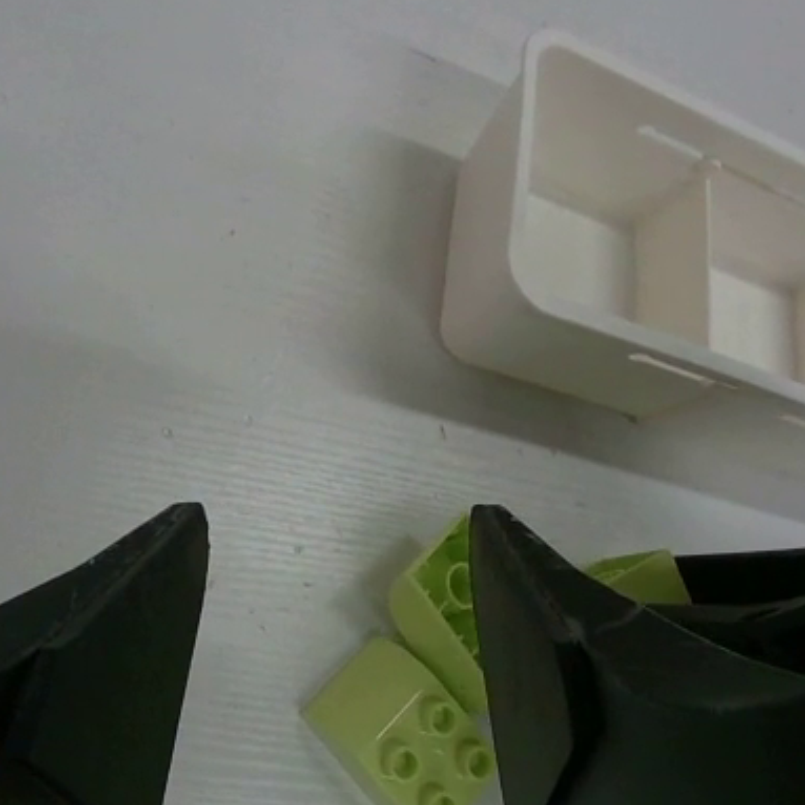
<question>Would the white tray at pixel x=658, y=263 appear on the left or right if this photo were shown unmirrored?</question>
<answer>right</answer>
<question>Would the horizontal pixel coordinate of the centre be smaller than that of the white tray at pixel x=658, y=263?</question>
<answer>yes</answer>
